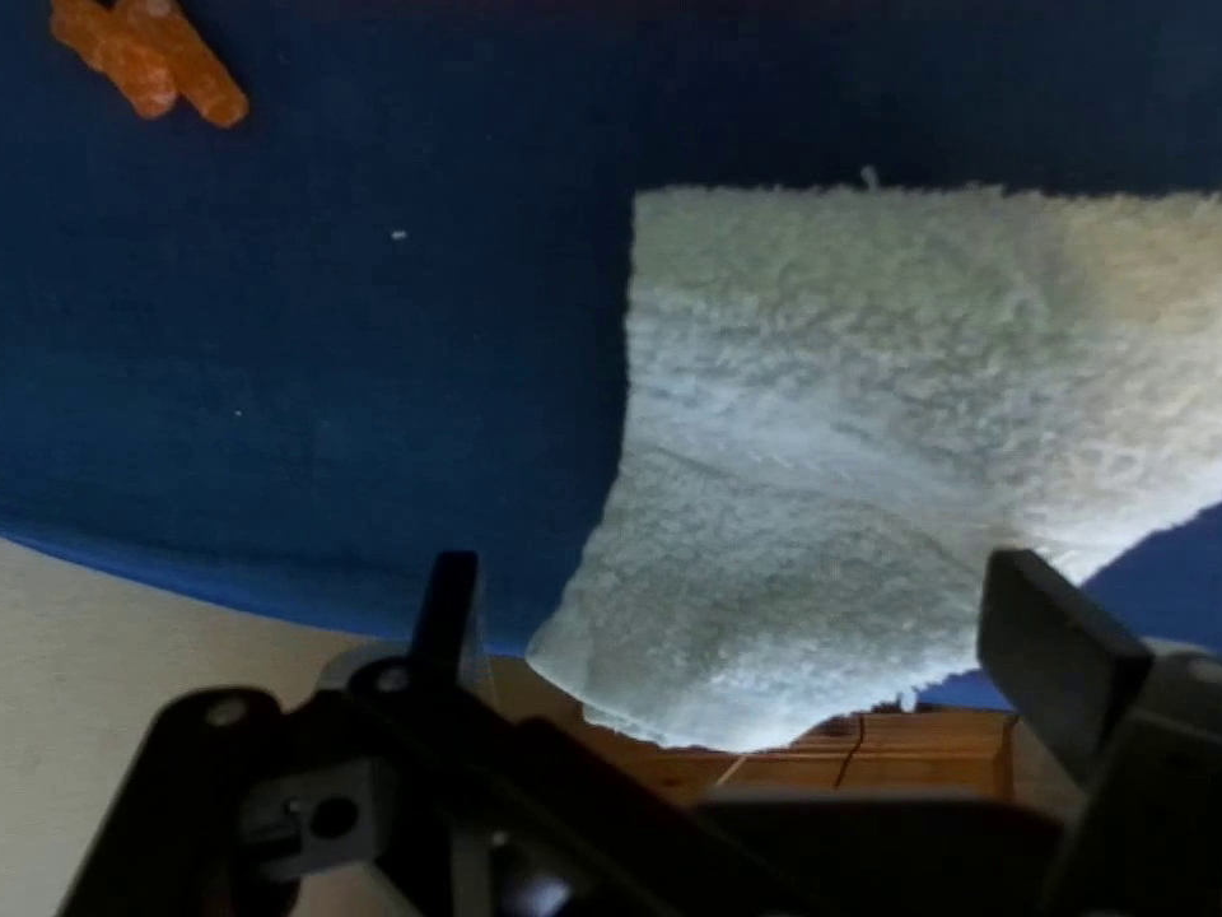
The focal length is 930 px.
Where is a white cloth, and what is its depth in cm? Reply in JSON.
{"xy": [912, 395], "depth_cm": 15.0}
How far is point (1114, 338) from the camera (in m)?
0.14
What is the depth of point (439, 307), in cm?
20.3
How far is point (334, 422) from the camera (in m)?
0.22
